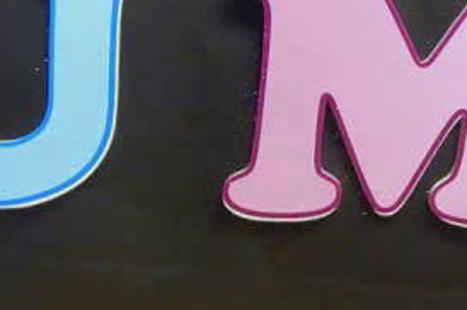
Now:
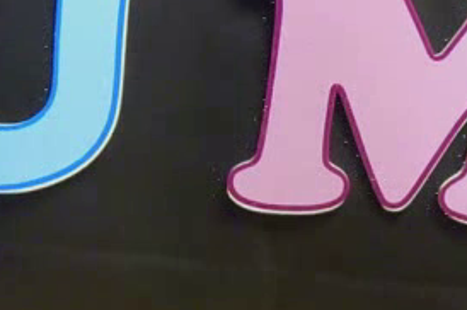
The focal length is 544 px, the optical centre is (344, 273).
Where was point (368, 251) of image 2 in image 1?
[362, 254]
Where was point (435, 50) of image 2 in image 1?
[421, 57]
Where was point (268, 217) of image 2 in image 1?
[263, 224]
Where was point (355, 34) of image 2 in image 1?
[342, 44]
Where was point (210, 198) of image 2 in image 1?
[206, 207]
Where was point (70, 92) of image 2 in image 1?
[66, 108]
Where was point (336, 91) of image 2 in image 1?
[326, 99]
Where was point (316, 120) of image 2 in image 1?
[307, 128]
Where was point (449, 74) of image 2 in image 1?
[435, 80]
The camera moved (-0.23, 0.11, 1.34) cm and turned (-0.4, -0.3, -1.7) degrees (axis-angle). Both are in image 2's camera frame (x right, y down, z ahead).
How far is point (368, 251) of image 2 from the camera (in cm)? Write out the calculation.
Match in image 1: (362, 254)
Lens distortion: small
With the camera's turn undone = (362, 254) rotated by (0.4, 0.3, 1.7) degrees = (365, 251)
Disparity in x = 365 − 368 = -3 px, too small to triangulate
Estimated depth ≈ 54.3 cm
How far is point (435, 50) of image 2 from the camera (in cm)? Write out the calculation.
Match in image 1: (421, 57)
Lens distortion: too large to triangulate
Estimated depth ≈ 46.2 cm
